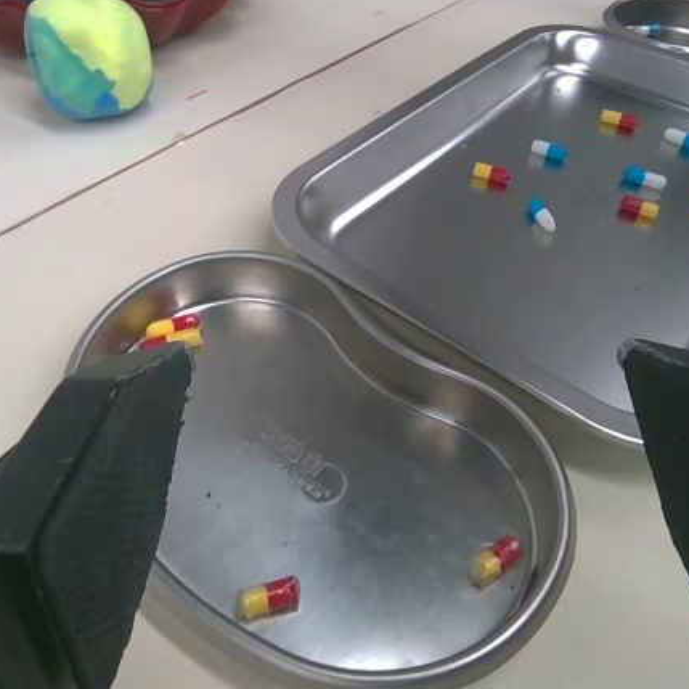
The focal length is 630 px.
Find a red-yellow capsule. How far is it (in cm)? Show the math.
Position in the image: (272, 599)
Opposite edges: (237, 607), (300, 591)
Size in pixels = sqrt((300 - 237)**2 + (607 - 591)**2) = 65 px
Physical size ~ 1.7 cm
Distance = focal length * physical size / size in pixels = 630 * 1.7 / 65 = 16.5 cm
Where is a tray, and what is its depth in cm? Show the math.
Position in the image: (349, 464)
Opposite edges: (83, 334), (530, 635)
Size in pixels = sqrt((530 - 83)**2 + (635 - 334)**2) = 539 px
Physical size ~ 16.9 cm
Distance = focal length * physical size / size in pixels = 630 * 16.9 / 539 = 19.8 cm
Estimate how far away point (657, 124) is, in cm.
38.3
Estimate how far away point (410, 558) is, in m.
0.188
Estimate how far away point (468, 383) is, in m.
0.212
